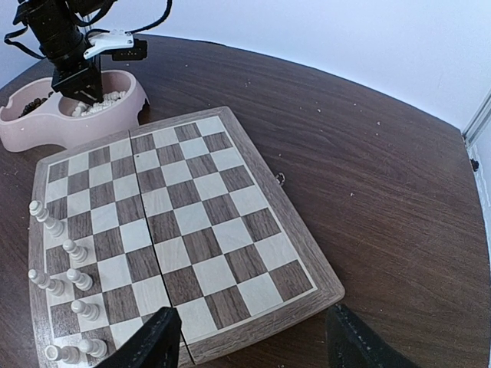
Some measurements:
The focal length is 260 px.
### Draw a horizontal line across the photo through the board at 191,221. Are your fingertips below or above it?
below

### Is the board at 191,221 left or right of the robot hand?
left

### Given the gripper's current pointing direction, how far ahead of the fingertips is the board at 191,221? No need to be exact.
14 cm

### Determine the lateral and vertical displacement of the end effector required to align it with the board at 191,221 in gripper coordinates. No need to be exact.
left: 6 cm, then down: 5 cm

